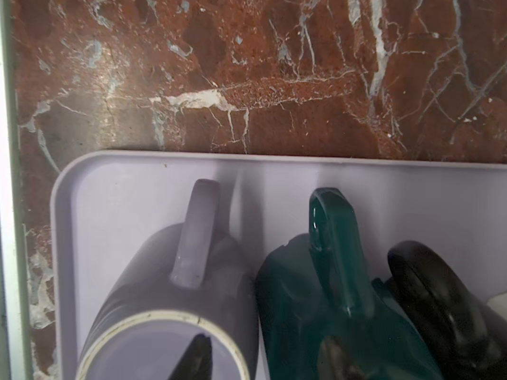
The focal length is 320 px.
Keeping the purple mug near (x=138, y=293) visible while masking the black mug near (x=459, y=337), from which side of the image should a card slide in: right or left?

Right.

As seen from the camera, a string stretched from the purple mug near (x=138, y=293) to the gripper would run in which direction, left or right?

Right.

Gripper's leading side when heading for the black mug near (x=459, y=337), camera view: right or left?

Right.

